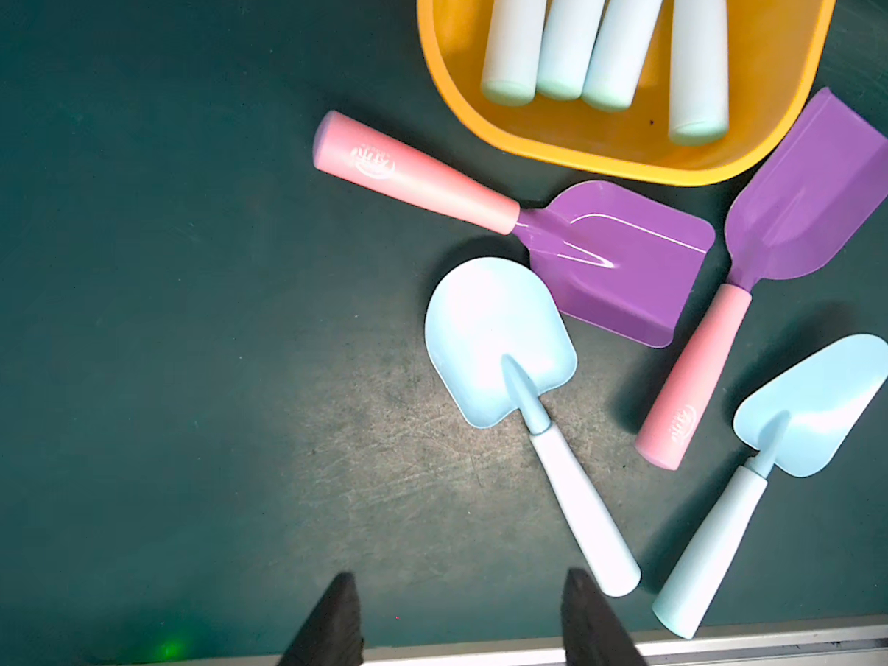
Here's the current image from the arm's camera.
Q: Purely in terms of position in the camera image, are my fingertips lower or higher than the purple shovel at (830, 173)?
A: Lower.
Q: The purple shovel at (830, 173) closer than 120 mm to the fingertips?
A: Nope.
